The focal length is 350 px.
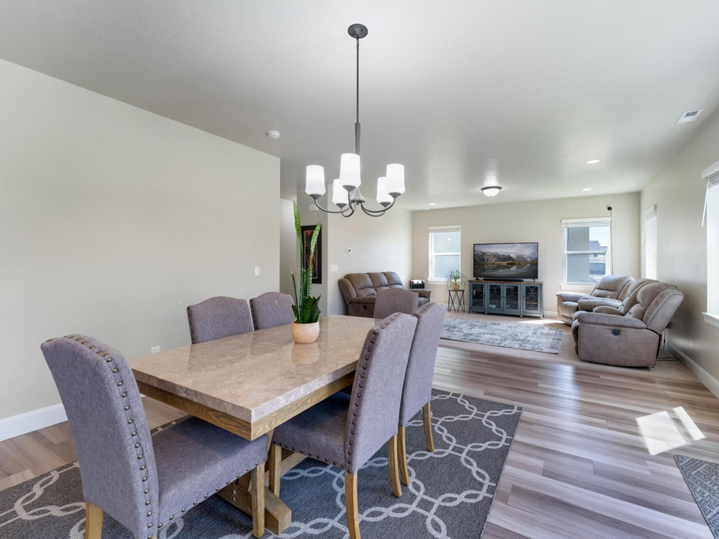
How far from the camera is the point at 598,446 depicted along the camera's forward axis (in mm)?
2182

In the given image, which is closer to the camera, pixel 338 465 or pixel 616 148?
pixel 338 465

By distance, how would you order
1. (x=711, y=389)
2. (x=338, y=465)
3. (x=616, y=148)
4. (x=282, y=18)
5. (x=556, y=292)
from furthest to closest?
(x=556, y=292), (x=616, y=148), (x=711, y=389), (x=282, y=18), (x=338, y=465)

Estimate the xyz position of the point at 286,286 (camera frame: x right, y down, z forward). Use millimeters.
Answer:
(-1390, 322, 6773)

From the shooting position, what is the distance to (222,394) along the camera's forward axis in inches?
48.4

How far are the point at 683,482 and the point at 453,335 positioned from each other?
145 inches

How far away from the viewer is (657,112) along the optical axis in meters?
2.91

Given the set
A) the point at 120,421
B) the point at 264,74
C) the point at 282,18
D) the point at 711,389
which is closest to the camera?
the point at 120,421

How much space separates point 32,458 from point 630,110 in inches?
199

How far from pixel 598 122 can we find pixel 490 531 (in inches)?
136

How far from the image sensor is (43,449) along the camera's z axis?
7.58 feet

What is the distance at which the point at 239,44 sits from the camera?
83.0 inches

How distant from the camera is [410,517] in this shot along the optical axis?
163 centimetres

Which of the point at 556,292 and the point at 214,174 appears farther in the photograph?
the point at 556,292

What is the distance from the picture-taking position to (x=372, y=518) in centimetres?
163

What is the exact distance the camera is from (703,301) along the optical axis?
10.6ft

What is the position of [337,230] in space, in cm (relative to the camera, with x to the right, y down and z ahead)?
(-36, -68, 598)

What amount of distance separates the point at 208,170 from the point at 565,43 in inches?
126

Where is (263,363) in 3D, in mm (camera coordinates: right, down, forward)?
(-442, 436, 1623)

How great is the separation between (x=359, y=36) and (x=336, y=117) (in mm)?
1128

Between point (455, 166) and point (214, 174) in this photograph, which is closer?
point (214, 174)

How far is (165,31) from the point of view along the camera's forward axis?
2015mm

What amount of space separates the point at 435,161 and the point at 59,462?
4408mm
